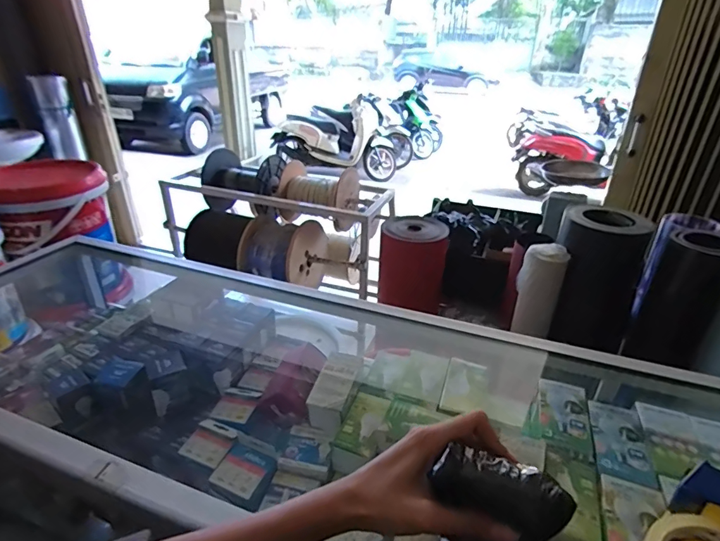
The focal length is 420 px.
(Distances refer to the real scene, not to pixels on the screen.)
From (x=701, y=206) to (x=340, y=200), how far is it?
1.887m

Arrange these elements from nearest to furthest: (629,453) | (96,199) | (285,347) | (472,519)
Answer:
(472,519), (629,453), (285,347), (96,199)

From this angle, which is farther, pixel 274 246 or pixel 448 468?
pixel 274 246

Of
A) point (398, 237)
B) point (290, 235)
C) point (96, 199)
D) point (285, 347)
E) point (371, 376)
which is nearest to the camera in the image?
point (371, 376)

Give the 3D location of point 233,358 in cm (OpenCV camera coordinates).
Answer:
(-20.3, 14.1, 67.0)

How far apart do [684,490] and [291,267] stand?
4.965ft

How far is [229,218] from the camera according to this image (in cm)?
208.4

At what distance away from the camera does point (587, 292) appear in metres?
1.286

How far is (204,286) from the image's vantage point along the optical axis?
775 mm

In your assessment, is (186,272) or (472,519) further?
(186,272)

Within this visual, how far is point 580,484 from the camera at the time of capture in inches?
18.93

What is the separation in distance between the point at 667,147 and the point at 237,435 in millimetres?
2417

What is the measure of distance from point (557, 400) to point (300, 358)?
38.7cm

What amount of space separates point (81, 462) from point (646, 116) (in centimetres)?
251.2

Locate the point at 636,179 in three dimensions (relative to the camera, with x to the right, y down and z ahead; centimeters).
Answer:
(141.2, -46.4, 214.2)

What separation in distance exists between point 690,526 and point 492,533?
179 mm

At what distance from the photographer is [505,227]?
1834 mm

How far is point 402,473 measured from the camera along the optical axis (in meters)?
0.282

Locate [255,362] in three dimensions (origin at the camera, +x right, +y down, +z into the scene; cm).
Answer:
(-17.9, 15.8, 72.1)

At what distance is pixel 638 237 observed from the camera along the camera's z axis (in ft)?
3.947

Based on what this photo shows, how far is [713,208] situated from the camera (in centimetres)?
216.4

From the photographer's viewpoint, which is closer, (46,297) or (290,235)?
(46,297)

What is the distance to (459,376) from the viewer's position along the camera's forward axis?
0.631 meters
